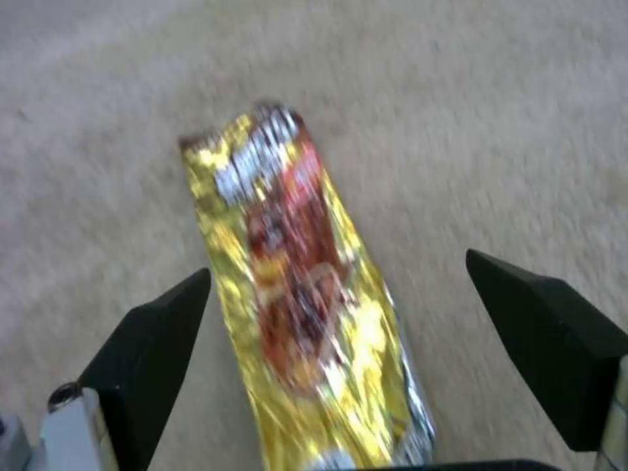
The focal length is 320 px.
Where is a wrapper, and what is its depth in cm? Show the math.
Pixel: (308, 309)
Opposite edges: (224, 316), (379, 273)
Apparent span = √((379 − 224)² + (316 − 273)²) = 161 px
True span ≈ 7.3 cm
Depth = focal length × true span ÷ apparent span = 320 × 7.3 ÷ 161 = 14.5 cm
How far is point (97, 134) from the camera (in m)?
0.216
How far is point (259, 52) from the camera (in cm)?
23.8
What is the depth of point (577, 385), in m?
0.077
